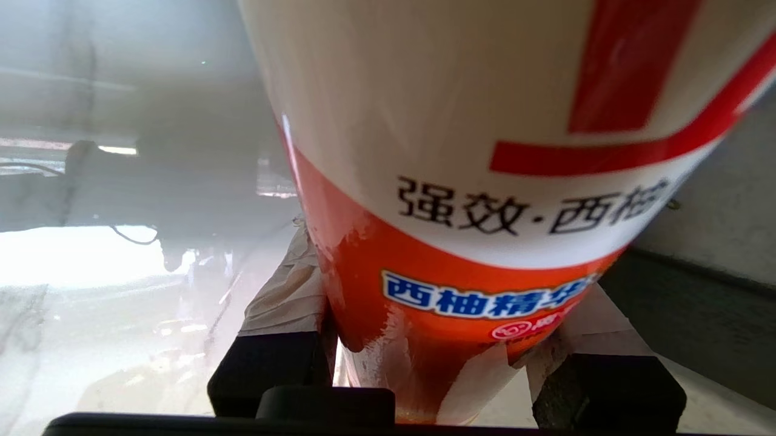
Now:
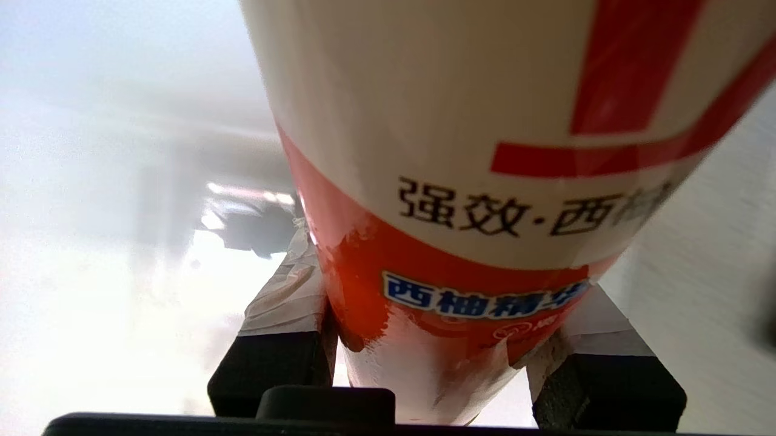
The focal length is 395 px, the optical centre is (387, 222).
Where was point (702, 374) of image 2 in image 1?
hidden
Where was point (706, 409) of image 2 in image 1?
hidden
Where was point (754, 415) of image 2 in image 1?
hidden
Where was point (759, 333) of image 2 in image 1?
hidden
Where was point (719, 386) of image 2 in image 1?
hidden
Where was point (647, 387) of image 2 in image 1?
on the gripper
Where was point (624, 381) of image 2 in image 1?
on the gripper
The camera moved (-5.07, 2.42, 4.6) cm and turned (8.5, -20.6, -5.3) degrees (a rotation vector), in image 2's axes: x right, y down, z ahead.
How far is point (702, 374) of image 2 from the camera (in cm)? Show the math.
Same point in image 1: hidden, so can't triangulate
Estimated depth ≈ 26.5 cm
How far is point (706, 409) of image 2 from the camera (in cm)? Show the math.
Same point in image 1: hidden, so can't triangulate
Estimated depth ≈ 25.9 cm
